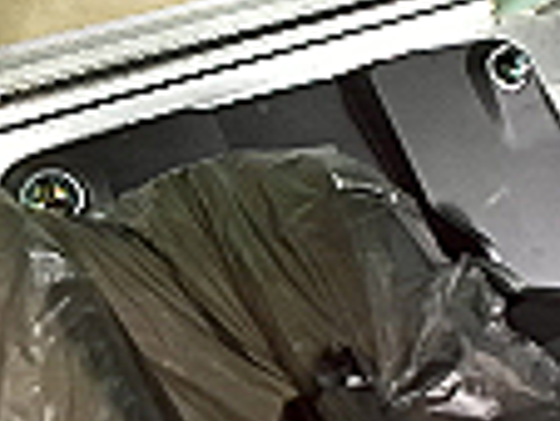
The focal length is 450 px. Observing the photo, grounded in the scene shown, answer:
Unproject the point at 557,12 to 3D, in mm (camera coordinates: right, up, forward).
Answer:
(564, 405, 964)

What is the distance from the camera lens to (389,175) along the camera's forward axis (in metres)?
0.51

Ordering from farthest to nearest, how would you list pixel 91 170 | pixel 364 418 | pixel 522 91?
pixel 522 91, pixel 91 170, pixel 364 418

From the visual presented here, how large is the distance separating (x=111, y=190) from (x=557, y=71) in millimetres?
954

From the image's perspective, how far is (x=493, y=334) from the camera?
0.423ft

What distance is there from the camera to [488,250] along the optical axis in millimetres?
479

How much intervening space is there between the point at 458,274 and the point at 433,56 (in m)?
0.48

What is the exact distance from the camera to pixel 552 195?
1.823 feet

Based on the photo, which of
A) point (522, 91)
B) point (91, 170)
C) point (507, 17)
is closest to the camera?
point (91, 170)

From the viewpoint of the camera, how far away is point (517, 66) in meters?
0.58

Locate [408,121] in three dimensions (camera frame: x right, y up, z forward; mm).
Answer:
(146, 102, 525)

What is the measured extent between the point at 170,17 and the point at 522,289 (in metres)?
0.65

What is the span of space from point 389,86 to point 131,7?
1.430 feet

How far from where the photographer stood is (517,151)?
1.826 feet

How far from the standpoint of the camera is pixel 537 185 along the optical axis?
55.3 centimetres

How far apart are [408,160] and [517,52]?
203 millimetres

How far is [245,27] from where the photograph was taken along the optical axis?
750 millimetres

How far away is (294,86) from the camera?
1.750 feet

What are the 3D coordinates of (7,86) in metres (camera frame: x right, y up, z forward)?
(-0.420, 0.192, 0.667)

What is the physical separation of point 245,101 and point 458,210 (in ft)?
0.88

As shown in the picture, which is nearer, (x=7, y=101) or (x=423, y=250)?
(x=423, y=250)

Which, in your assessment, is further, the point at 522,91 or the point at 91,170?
the point at 522,91

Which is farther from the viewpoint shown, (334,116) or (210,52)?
(210,52)
